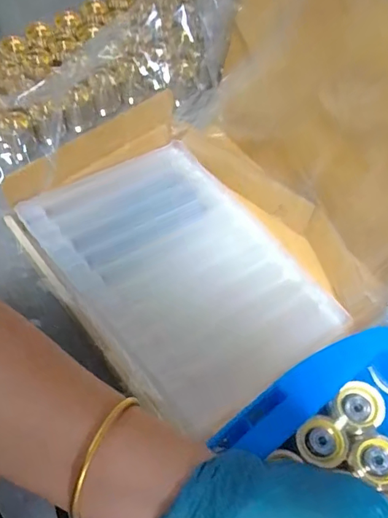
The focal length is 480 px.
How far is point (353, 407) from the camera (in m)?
0.284
